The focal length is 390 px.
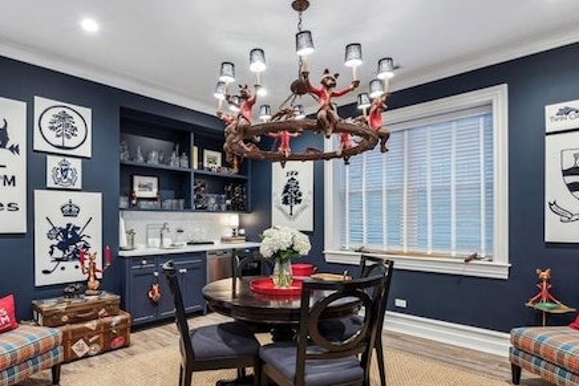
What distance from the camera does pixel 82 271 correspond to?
12.6 feet

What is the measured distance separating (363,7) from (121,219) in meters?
3.46

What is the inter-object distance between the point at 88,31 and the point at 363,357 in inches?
131

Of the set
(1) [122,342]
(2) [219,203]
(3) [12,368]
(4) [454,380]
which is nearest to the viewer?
(3) [12,368]

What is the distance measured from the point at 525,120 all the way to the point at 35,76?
15.3ft

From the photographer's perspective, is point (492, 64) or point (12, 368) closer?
point (12, 368)

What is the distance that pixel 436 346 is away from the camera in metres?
3.88

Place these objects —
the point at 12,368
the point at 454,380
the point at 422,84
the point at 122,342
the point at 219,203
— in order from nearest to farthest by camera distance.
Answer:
the point at 12,368
the point at 454,380
the point at 122,342
the point at 422,84
the point at 219,203

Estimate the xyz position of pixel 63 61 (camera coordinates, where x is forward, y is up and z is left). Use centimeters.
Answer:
(384, 131, 229)

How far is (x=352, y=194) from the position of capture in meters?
5.09

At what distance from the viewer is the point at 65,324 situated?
3274mm

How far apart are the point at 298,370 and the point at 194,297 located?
3.21 meters

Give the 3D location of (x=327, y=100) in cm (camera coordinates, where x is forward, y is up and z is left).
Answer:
(235, 54, -22)

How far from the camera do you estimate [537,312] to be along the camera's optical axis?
142 inches

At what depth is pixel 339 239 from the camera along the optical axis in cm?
511

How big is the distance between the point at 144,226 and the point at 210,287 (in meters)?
2.59

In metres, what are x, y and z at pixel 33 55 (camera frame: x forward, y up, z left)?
(3.64, 1.31, 2.45)

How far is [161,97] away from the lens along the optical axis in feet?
15.9

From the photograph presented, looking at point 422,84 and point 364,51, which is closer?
point 364,51

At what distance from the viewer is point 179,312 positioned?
220 centimetres

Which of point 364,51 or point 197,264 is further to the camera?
point 197,264

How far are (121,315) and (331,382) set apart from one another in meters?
2.56

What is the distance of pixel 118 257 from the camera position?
166 inches
